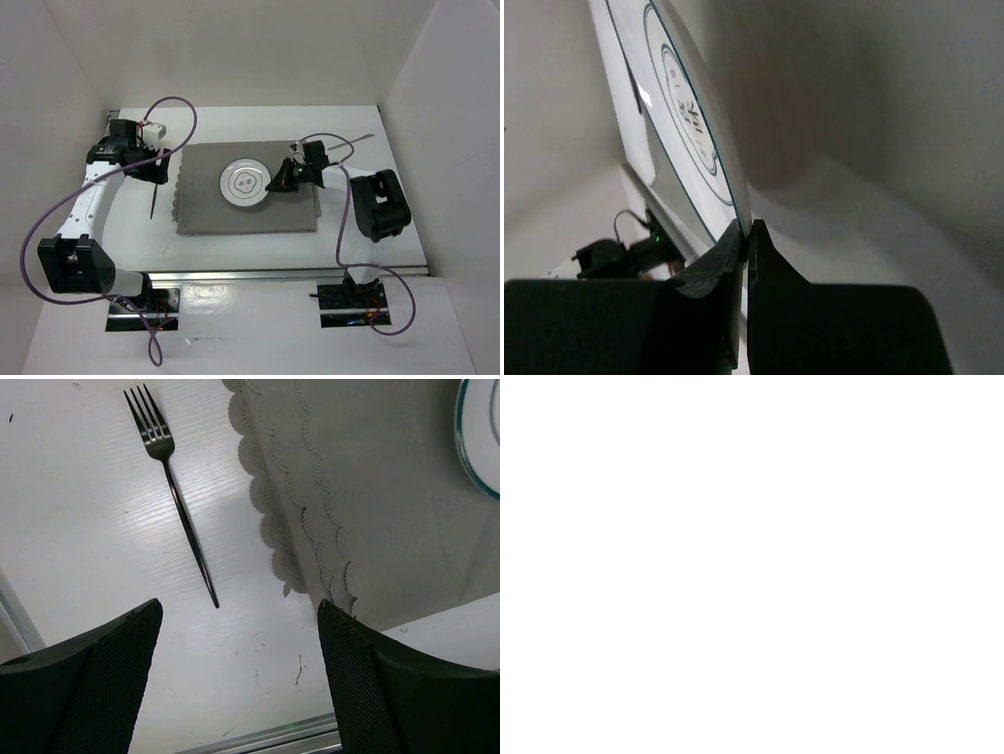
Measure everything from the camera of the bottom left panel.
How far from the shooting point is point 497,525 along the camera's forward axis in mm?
293

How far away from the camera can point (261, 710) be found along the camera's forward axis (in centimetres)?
37.0

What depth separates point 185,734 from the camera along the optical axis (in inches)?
14.97

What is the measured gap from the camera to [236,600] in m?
0.329

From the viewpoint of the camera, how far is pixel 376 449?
277 mm

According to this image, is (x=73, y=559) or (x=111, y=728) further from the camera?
(x=73, y=559)

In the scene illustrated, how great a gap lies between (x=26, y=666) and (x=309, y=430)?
0.880 ft

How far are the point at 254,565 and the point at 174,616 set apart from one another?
104mm

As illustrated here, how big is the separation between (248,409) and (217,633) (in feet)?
0.743

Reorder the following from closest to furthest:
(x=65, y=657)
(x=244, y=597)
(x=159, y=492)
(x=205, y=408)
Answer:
1. (x=65, y=657)
2. (x=205, y=408)
3. (x=159, y=492)
4. (x=244, y=597)

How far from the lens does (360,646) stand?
9.0 cm

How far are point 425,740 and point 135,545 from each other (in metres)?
0.298

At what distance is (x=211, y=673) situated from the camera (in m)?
0.355

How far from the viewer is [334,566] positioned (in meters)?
0.299

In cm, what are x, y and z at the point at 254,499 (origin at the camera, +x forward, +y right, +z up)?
(29.8, 0.4, 6.7)

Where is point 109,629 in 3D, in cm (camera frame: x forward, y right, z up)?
(10.4, -4.8, -2.0)

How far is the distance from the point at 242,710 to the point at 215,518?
23.2cm

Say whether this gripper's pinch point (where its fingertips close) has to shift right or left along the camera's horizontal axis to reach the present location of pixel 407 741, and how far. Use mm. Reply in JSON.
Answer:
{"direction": "right", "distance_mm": 41}

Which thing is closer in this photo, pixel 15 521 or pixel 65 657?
pixel 65 657

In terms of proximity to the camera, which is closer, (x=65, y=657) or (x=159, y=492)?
(x=65, y=657)

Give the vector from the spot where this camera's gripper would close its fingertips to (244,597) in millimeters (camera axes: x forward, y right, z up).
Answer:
(178, 0, -14)

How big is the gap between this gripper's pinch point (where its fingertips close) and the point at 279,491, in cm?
15.8

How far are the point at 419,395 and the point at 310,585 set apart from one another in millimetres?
192

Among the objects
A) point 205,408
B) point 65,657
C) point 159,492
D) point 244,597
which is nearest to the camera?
point 65,657

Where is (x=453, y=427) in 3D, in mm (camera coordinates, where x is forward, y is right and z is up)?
(270, 181, 126)

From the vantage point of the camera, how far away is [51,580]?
32.2cm

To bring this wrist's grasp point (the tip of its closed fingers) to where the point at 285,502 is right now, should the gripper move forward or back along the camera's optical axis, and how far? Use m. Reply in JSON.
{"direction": "forward", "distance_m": 0.130}
